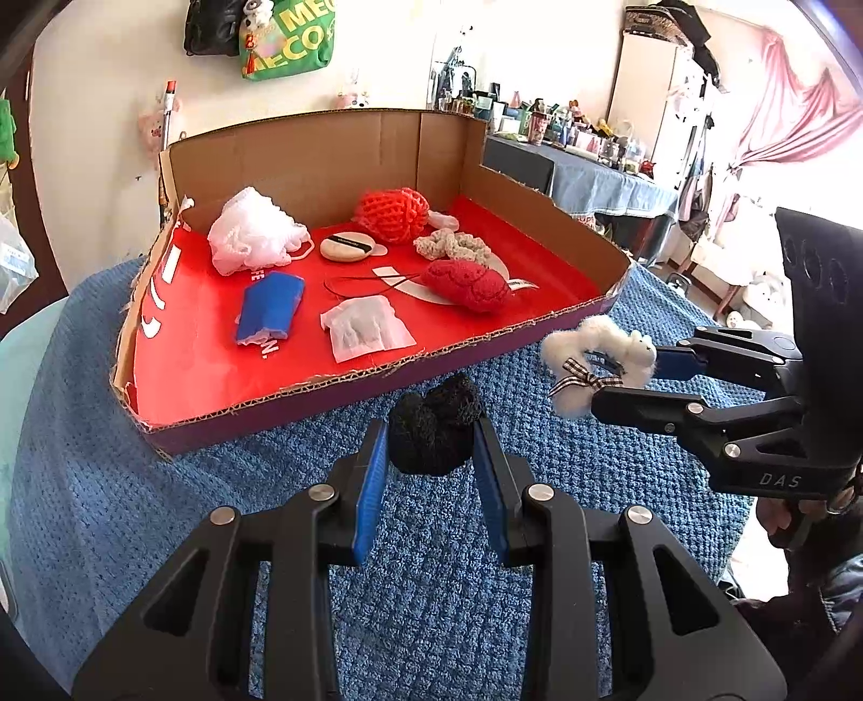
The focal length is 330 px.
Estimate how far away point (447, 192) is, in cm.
40.9
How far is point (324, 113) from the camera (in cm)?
27.3
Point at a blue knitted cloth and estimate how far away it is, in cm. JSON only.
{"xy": [162, 486], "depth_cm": 12.8}
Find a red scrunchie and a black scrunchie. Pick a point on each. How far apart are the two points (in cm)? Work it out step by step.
Red scrunchie: pixel (470, 283), depth ~ 24.9 cm
Black scrunchie: pixel (435, 432), depth ~ 11.3 cm
Difference in the image plane ~ 8.2 cm
Depth difference = 24.9 - 11.3 = 13.6 cm
Distance = sqrt(difference in the image plane**2 + depth difference**2) = sqrt(8.2**2 + 13.6**2) = 15.9 cm
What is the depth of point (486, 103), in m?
1.145
